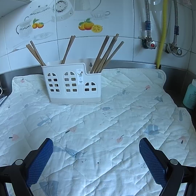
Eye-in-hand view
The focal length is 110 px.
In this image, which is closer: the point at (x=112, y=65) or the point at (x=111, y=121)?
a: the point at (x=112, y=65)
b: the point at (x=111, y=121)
b
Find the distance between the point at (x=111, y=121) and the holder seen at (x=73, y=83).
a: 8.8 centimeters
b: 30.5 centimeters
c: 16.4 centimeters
c
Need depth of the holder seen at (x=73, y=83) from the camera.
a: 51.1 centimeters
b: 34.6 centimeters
b
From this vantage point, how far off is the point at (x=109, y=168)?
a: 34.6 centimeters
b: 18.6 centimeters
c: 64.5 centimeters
b
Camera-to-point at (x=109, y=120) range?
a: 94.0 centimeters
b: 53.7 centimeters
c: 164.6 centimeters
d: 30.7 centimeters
d
